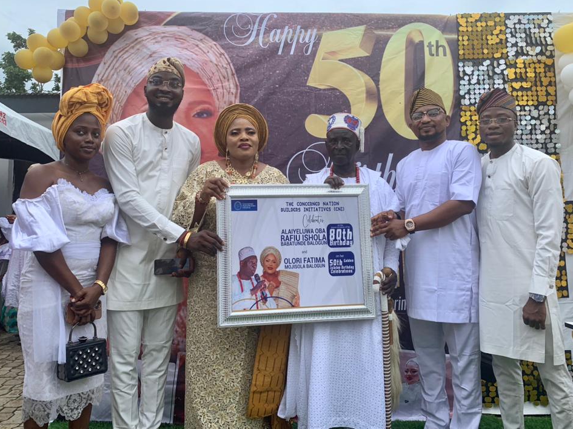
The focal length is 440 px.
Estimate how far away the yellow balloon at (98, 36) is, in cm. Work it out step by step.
Opposite edges: (86, 33), (108, 38)
Physical size ≈ 19.1 cm
Size in the image = √((108 - 86)² + (38 - 33)²) = 23 px
Depth = focal length × physical size / size in the image = 440 × 19.1 / 23 = 365.4 cm
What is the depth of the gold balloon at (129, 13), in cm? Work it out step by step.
Opposite edges: (128, 1), (128, 25)
Physical size ≈ 20.9 cm
Size in the image = 25 - 1 = 24 px
Depth = focal length × physical size / size in the image = 440 × 20.9 / 24 = 383.2 cm
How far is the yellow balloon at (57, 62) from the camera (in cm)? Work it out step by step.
Opposite edges: (56, 51), (56, 70)
Physical size ≈ 17.1 cm
Size in the image = 70 - 51 = 19 px
Depth = focal length × physical size / size in the image = 440 × 17.1 / 19 = 396.0 cm
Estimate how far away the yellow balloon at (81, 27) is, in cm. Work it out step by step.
Opposite edges: (74, 15), (85, 36)
Physical size ≈ 20.3 cm
Size in the image = √((85 - 74)² + (36 - 15)²) = 24 px
Depth = focal length × physical size / size in the image = 440 × 20.3 / 24 = 372.2 cm
